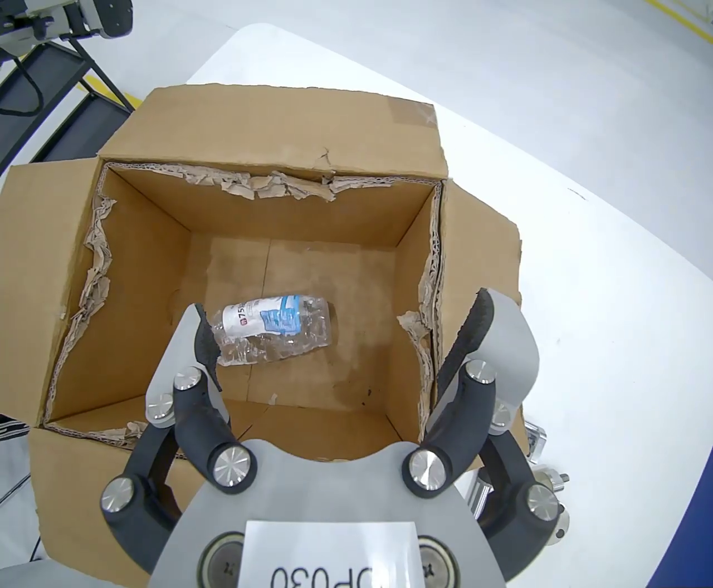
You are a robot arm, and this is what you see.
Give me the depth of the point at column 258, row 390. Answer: 34.7cm from the camera.
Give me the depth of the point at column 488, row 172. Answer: 38.9cm from the camera.
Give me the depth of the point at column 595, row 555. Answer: 29.3cm from the camera.
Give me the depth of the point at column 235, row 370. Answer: 35.0cm from the camera.
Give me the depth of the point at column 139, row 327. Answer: 29.8cm from the camera.
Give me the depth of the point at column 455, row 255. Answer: 21.6cm from the camera.
